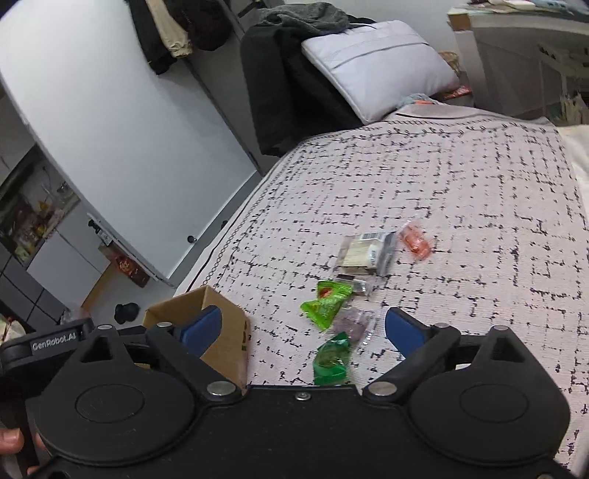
Question: which is nearer, the green packets @ [325, 307] or the point at [205, 28]
Answer: green packets @ [325, 307]

Question: In this image, is the bed @ [460, 177] over 20cm away from the camera?
Answer: yes

Question: camera to the point at [421, 107] distance pls
(Unit: cm)
Answer: 49.3

Question: Say whether the point at [247, 133] sits closer to the lens than the point at [337, 44] does.
Answer: no

Question: Can you tell how far the point at [518, 114] is from the camera, in cm?
Answer: 62.0

